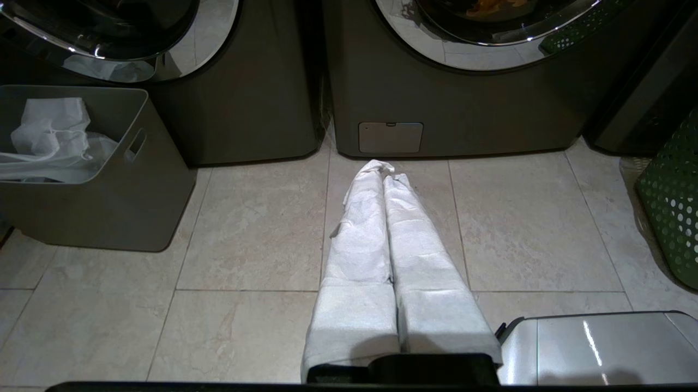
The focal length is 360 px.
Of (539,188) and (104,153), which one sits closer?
(104,153)

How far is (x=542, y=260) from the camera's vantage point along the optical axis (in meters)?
0.83

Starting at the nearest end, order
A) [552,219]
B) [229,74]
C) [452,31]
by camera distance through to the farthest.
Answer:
[452,31], [229,74], [552,219]

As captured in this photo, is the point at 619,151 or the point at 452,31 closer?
the point at 452,31

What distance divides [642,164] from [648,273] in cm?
34.0

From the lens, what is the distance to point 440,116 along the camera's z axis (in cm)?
87.9

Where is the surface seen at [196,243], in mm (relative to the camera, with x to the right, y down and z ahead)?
(-385, 113, 907)

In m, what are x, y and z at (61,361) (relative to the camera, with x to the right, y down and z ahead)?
(-0.609, 0.347, 0.757)

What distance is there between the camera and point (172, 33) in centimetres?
71.3

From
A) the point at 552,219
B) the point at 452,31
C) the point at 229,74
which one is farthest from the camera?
the point at 552,219

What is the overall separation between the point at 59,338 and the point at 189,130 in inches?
21.81

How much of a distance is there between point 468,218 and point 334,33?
21.28 inches

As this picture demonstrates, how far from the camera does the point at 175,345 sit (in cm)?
76.4

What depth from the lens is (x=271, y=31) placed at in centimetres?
72.6

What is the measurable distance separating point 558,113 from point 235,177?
34.40 inches

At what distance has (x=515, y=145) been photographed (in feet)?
3.19

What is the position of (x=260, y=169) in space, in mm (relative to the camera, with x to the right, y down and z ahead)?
(-255, -86, 1039)

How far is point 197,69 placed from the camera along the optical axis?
0.77 meters

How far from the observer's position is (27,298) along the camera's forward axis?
846mm

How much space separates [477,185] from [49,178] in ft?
3.20

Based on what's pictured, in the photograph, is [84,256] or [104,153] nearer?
[104,153]

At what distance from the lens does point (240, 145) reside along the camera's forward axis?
97.5 cm

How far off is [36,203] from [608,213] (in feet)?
4.24
